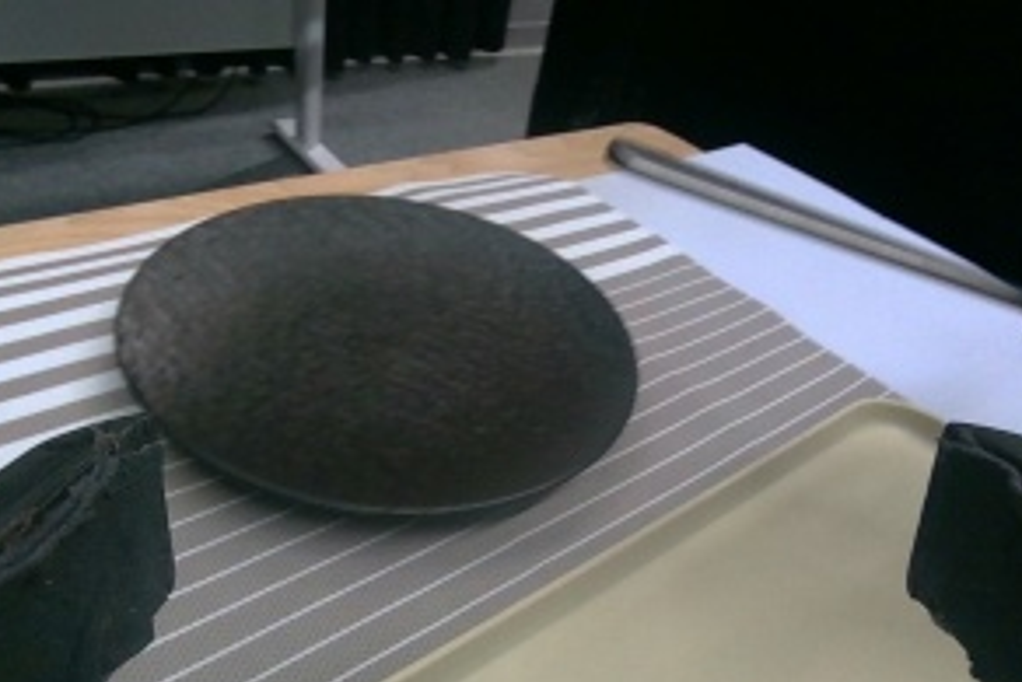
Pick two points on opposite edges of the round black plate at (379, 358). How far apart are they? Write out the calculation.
True size ≈ 20.1 cm
Edges: (120, 354), (631, 354)
Size in the image = 631 - 120 = 511 px
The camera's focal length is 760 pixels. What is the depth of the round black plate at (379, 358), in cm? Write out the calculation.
Depth = focal length · true size / size in the image = 760 · 20.1 / 511 = 29.9 cm
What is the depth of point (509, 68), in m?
2.526
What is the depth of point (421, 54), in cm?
241.7
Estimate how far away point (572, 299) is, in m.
0.353
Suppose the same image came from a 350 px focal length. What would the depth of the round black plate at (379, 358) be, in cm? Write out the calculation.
Depth = focal length · true size / size in the image = 350 · 20.1 / 511 = 13.8 cm
